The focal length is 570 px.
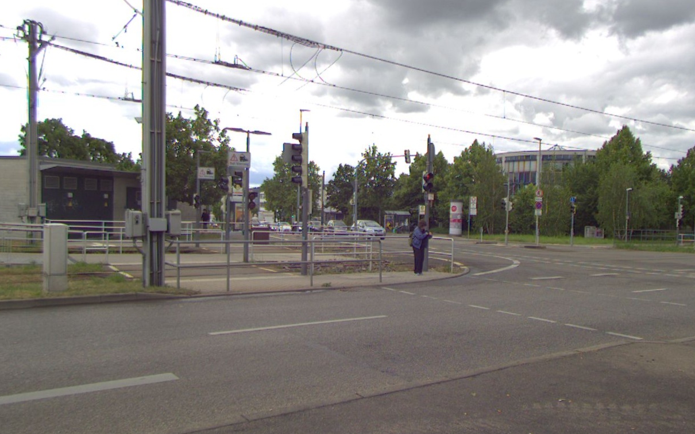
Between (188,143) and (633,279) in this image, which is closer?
(633,279)

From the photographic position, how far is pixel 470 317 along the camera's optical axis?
872 cm

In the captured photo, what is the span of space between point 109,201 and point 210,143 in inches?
255

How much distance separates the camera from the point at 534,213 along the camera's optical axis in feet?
187

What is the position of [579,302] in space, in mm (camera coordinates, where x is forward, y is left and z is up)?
(10394, -4227, -1509)

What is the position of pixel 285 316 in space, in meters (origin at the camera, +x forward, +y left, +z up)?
(8.39, 0.93, -1.42)

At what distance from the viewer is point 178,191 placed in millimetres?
32334

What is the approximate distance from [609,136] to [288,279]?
64.8 m

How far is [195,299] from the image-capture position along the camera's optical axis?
9.70 m

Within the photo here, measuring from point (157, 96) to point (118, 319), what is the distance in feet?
16.3

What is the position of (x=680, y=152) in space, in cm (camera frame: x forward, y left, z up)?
(6956, -4029, 748)

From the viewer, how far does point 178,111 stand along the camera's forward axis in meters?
31.3

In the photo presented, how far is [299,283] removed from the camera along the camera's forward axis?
11.9 metres

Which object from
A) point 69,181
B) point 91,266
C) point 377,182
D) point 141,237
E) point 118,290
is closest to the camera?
point 118,290

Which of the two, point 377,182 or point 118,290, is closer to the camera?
point 118,290

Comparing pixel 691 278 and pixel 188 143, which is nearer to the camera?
pixel 691 278

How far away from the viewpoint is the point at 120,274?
12771mm

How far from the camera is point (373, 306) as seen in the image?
958 cm

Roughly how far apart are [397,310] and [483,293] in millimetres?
2922

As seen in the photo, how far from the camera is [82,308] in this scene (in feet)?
28.1

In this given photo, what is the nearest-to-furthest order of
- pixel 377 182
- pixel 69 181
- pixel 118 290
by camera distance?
pixel 118 290, pixel 69 181, pixel 377 182

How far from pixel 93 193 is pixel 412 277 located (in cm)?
2232

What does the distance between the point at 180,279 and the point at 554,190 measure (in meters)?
50.0
